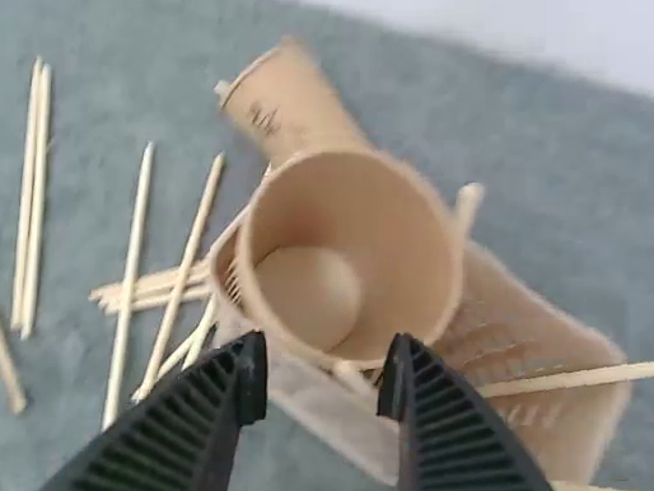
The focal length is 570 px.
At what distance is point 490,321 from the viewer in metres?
0.26

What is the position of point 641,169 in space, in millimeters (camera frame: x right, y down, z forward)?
(248, -59, 461)

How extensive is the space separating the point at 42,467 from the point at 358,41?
0.38 m

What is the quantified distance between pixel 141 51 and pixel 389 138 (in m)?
0.20

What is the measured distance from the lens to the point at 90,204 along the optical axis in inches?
14.77

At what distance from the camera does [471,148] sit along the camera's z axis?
443 millimetres

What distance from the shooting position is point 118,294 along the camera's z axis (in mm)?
352

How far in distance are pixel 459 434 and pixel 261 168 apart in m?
0.33

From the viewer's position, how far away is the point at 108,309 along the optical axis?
1.139 ft

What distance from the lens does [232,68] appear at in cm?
44.2

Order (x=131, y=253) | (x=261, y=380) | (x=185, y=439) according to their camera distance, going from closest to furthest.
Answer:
(x=185, y=439) → (x=261, y=380) → (x=131, y=253)

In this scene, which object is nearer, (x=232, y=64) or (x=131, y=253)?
(x=131, y=253)

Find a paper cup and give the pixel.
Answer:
(340, 249)

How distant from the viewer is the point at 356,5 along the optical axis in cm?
48.7

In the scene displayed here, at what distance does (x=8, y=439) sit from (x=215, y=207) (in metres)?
0.18

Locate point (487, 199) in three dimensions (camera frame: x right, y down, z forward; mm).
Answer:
(118, -34, 424)

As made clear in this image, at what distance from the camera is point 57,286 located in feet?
1.15

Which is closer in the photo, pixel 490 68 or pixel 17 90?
pixel 17 90
